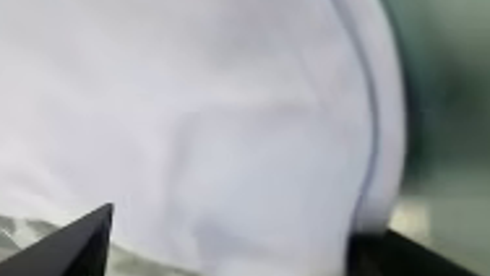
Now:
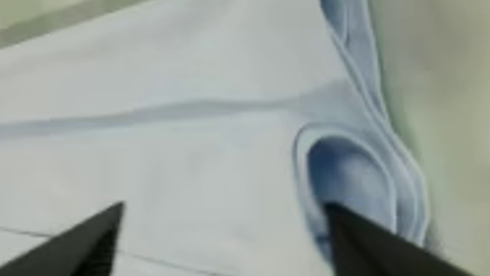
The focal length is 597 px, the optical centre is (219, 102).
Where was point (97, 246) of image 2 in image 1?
on the gripper
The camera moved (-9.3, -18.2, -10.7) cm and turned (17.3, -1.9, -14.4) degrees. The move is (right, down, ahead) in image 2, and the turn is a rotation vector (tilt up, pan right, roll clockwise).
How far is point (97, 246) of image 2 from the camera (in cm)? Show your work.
In image 1: it moves with the camera, so can't triangulate
Estimated depth ~ 16.6 cm
